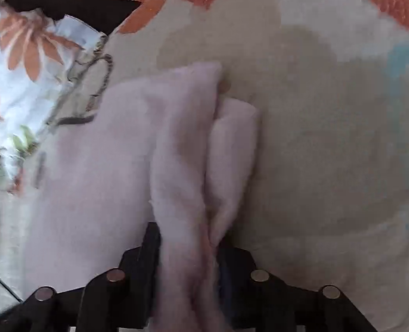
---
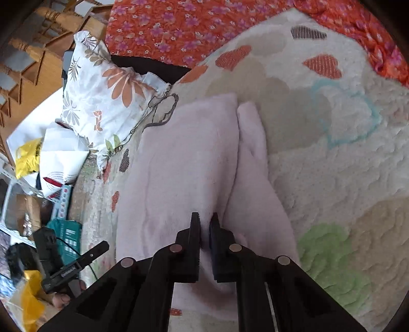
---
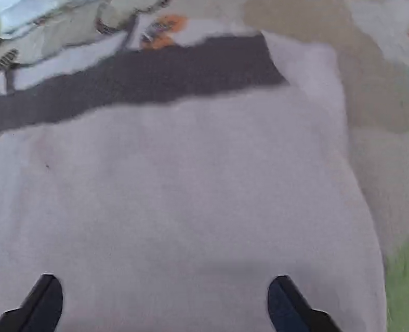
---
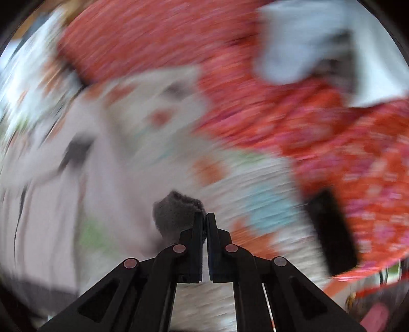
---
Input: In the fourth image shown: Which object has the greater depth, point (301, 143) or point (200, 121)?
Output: point (200, 121)
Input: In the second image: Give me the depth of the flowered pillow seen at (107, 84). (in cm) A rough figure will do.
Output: 34
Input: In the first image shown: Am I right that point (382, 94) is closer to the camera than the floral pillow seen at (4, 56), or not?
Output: Yes
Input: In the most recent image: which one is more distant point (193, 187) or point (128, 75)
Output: point (128, 75)
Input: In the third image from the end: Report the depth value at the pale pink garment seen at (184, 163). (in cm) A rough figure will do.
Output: 16
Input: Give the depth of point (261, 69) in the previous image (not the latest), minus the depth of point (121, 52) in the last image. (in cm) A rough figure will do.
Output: -13
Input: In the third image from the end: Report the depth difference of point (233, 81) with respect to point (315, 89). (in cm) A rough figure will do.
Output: 9
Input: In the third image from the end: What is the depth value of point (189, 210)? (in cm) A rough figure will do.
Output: 13
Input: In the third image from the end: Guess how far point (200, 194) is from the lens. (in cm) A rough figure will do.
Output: 13
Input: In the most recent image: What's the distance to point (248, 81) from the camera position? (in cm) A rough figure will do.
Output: 36
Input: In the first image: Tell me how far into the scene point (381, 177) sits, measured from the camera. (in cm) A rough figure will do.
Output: 8
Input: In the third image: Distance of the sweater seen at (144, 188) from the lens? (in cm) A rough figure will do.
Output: 18
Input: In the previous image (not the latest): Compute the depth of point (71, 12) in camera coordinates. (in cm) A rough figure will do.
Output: 38
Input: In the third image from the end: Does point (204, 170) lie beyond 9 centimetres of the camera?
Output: Yes
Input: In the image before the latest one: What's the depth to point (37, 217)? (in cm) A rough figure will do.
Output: 18
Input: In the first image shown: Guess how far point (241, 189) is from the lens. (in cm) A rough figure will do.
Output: 12
